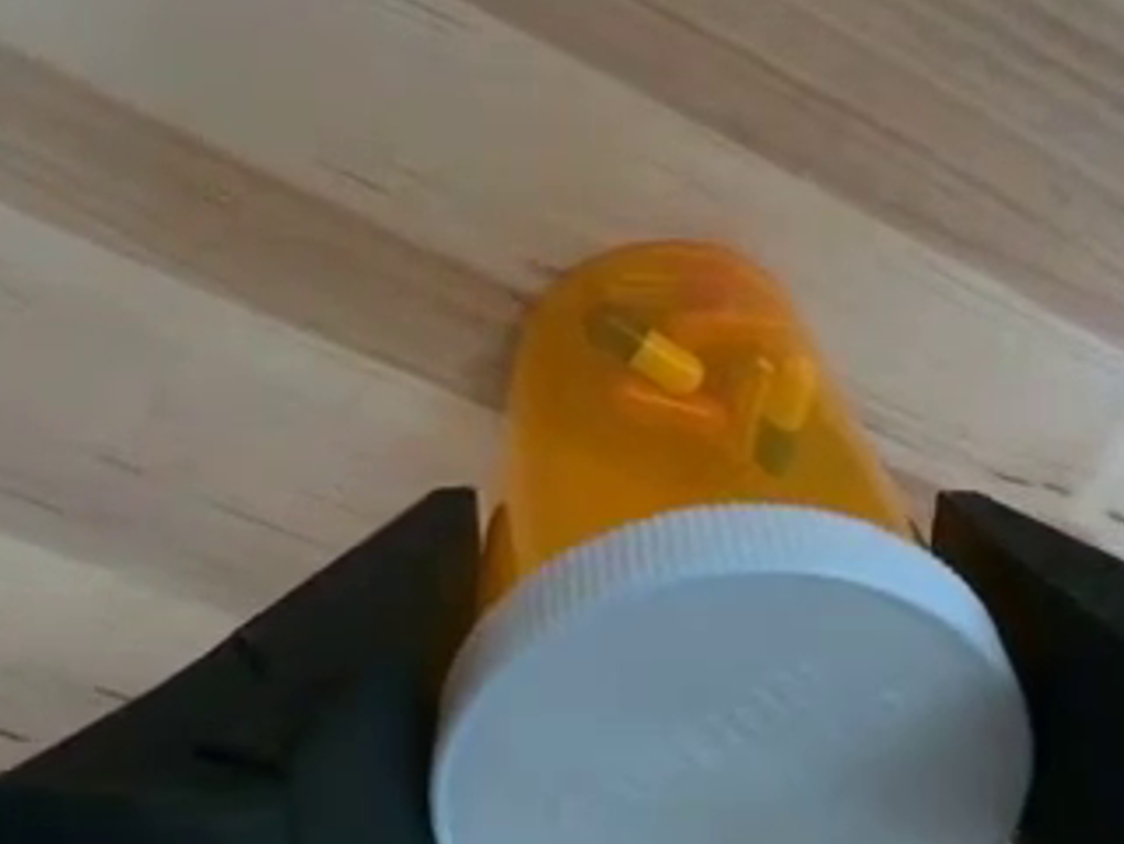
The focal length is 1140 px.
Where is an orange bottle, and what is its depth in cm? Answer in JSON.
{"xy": [691, 625], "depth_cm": 7.8}
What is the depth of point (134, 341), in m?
0.14
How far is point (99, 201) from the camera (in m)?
0.13
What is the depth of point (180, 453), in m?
0.14
